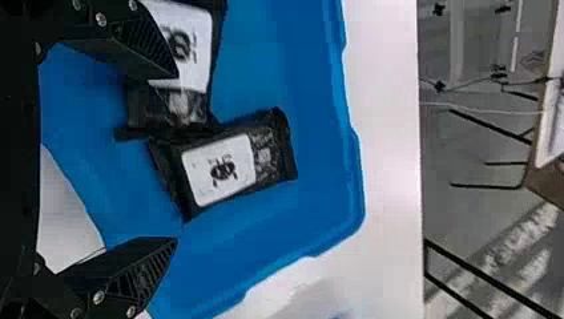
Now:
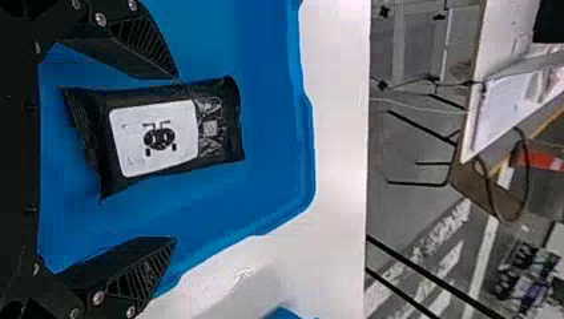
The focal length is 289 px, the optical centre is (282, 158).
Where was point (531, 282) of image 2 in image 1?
out of view
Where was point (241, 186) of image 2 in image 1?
[295, 209]
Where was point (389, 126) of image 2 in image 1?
[449, 126]
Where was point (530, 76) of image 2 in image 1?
out of view
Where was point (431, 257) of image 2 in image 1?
[508, 266]
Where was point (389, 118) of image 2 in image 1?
[449, 117]
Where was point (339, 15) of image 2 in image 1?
[384, 41]
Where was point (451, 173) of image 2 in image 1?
[527, 175]
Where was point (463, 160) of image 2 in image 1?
[540, 163]
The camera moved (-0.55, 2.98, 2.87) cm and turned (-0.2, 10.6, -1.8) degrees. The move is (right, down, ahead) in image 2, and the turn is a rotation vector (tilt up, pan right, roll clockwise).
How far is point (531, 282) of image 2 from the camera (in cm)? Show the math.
Same point in image 1: out of view, so can't triangulate
Depth ≈ 639.9 cm
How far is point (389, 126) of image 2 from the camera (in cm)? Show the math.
Same point in image 1: (449, 126)
Lens distortion: small
Without the rotation = (449, 126) rotated by (0.2, -10.6, 1.8) degrees = (385, 132)
Disparity in y = 132 - 126 = 6 px, too small to triangulate
Depth ≈ 192.2 cm
